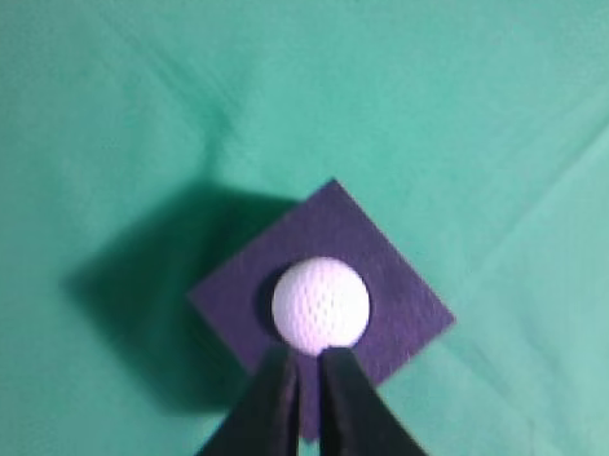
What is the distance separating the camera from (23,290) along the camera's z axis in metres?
0.353

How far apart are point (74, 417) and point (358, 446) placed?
0.995 feet

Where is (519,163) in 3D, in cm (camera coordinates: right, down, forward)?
(12.3, -3.7, 36.2)

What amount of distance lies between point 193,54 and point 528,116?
0.647 feet

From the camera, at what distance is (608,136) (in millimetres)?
363

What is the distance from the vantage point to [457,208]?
1.178 ft

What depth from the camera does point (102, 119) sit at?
0.363 meters

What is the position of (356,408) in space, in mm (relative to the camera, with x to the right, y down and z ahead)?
(7, 26, 92)

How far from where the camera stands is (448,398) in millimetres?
349

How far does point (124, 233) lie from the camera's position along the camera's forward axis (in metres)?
0.356

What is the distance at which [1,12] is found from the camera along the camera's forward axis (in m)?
0.370

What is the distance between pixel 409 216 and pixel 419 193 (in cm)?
1.5

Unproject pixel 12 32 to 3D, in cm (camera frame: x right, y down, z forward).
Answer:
(-17.0, -11.4, 36.9)

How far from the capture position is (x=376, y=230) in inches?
10.70

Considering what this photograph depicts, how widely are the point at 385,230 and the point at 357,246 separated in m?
0.089

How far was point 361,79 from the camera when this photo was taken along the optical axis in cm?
36.5

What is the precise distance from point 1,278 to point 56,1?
162 mm

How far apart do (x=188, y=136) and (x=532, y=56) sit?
0.205 m
